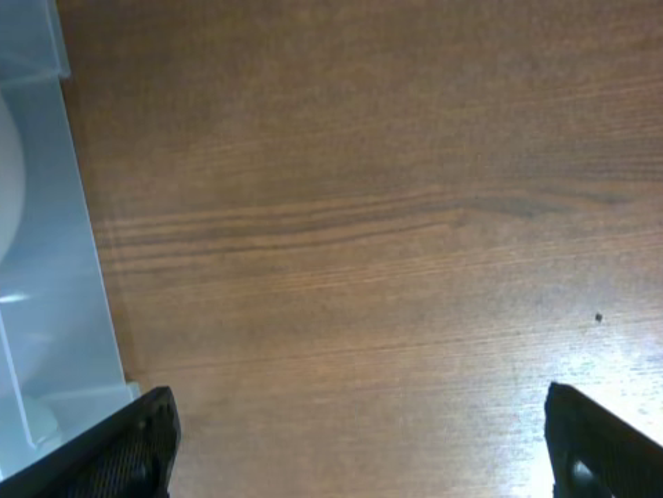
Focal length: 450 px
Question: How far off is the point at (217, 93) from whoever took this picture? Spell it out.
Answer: eleven inches

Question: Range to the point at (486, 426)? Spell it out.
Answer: eleven inches

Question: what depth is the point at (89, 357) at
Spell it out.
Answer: twelve inches

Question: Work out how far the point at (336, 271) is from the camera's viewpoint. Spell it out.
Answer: eleven inches

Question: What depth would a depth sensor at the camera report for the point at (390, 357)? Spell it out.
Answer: eleven inches

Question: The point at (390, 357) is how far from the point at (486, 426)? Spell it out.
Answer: three inches

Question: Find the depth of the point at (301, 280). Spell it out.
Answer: eleven inches

